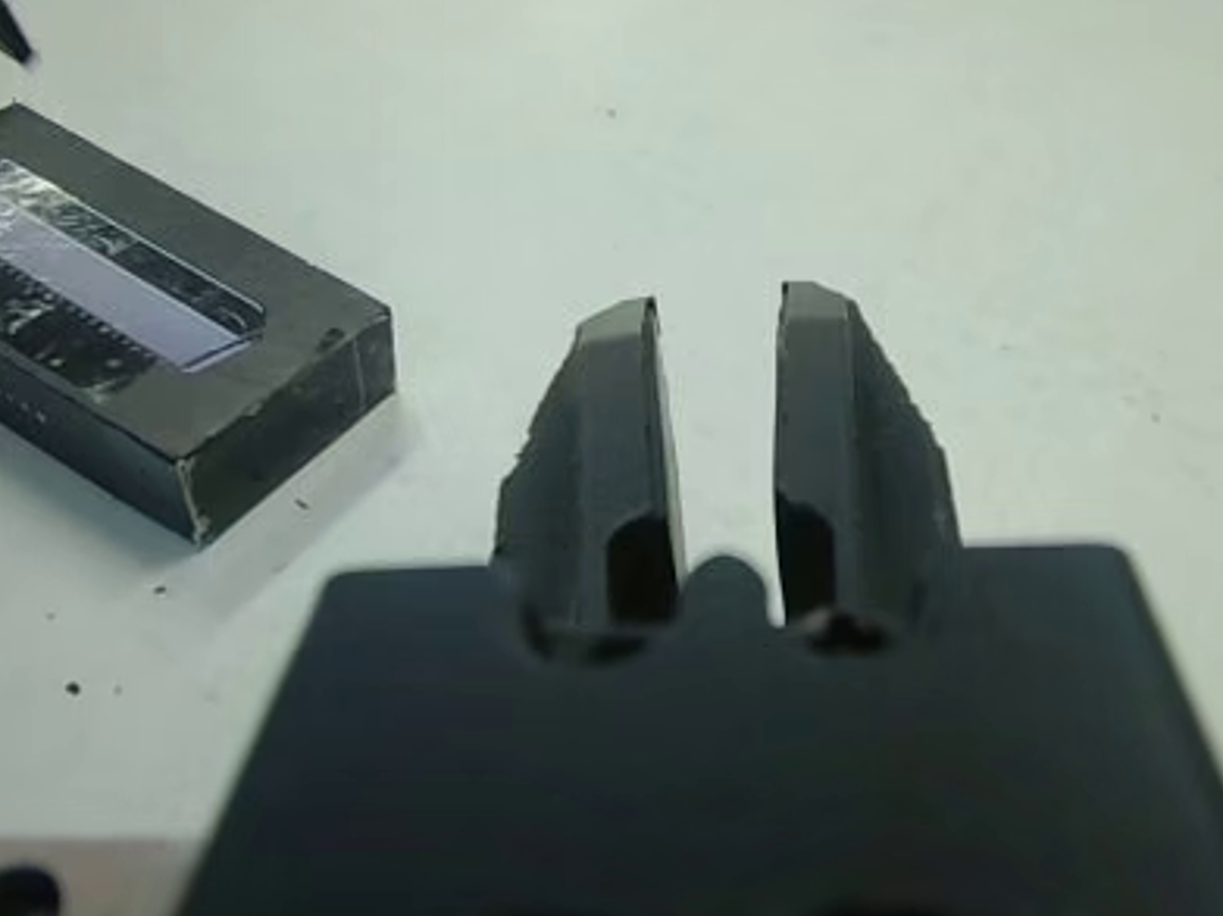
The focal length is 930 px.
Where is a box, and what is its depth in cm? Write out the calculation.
Pixel: (154, 345)
Opposite edges: (10, 427), (155, 178)
Size in pixels = sqrt((155 - 10)**2 + (427 - 178)**2) = 288 px
Physical size ~ 6.1 cm
Distance from the camera = focal length * physical size / size in pixels = 930 * 6.1 / 288 = 19.7 cm
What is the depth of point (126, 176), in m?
0.210
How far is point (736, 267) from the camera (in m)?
0.271
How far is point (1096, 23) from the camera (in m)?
0.458
